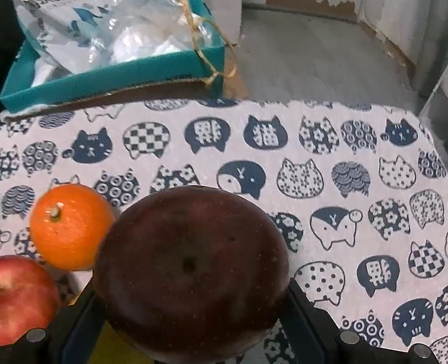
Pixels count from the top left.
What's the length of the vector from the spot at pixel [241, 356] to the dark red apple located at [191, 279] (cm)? 12.2 cm
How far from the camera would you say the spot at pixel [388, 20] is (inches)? Somewhere near 44.8 in.
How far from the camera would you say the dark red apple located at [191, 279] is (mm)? Close to 77 mm.
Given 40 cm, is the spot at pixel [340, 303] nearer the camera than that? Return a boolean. True
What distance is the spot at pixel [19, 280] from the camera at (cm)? Estimated at 12.4 cm.
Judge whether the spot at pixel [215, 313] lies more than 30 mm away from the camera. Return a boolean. True
